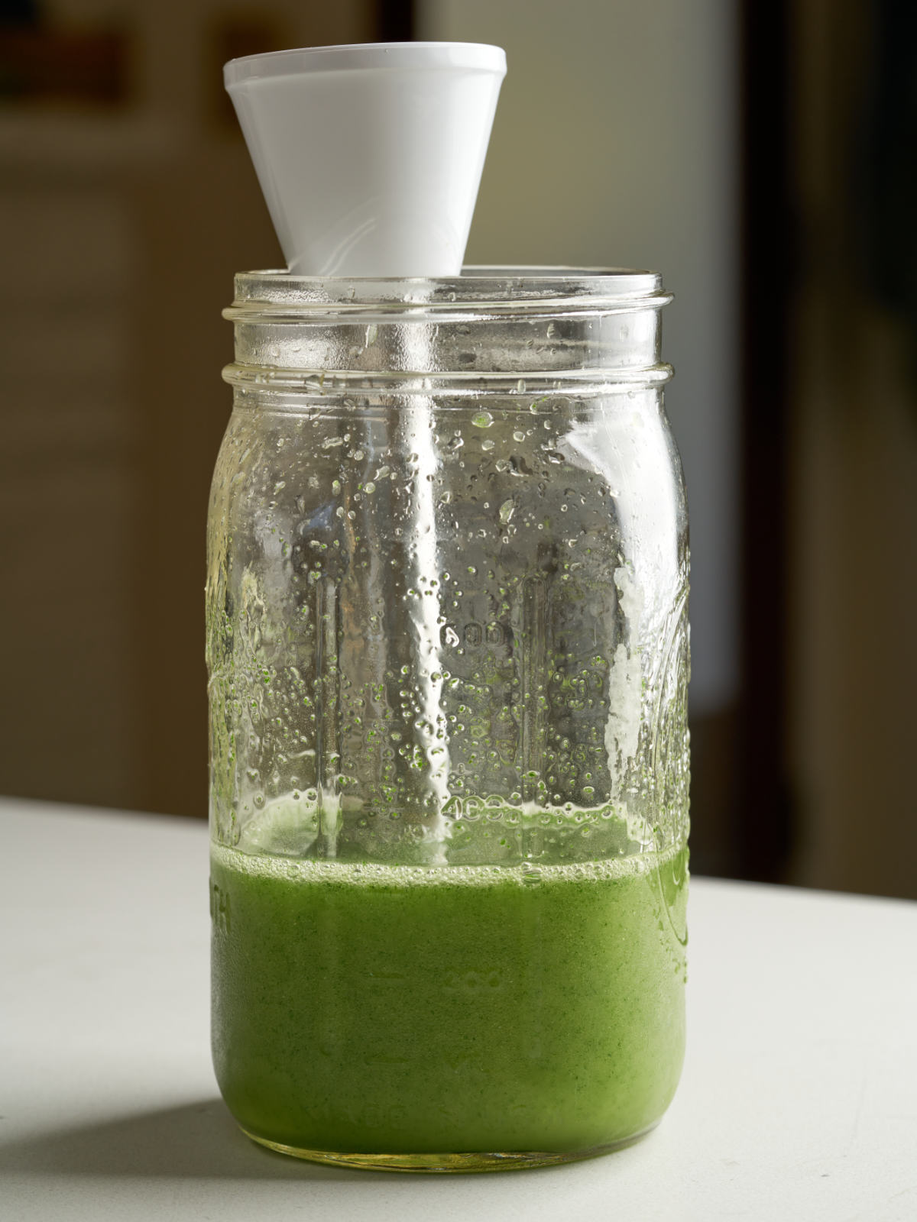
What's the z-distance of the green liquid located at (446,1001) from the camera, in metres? I'd estimate 0.491 m.
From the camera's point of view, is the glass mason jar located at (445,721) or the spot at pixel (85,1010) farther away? The spot at pixel (85,1010) lies farther out.
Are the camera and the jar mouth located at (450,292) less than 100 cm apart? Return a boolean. True
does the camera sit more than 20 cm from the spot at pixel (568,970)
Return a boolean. True
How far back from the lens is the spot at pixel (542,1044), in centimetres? About 49.2 cm.
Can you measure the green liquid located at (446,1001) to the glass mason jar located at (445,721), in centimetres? Somewhere around 5.6 cm.
